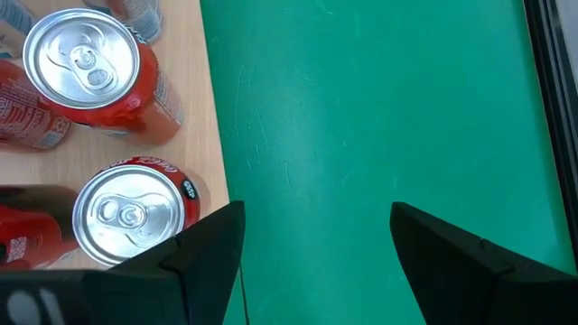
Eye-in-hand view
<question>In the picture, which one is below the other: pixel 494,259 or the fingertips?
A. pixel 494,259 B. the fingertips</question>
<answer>A.</answer>
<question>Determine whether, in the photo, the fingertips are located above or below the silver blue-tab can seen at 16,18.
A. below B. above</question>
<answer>A.</answer>
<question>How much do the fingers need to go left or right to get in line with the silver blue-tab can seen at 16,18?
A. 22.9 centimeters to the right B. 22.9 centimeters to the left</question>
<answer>B.</answer>
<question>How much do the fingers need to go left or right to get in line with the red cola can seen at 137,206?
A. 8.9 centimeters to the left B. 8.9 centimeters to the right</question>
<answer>A.</answer>
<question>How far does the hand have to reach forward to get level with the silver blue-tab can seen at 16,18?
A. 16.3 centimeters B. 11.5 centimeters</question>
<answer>A.</answer>
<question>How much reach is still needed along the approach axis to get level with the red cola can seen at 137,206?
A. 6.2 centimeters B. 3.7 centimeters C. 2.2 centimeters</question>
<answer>B.</answer>
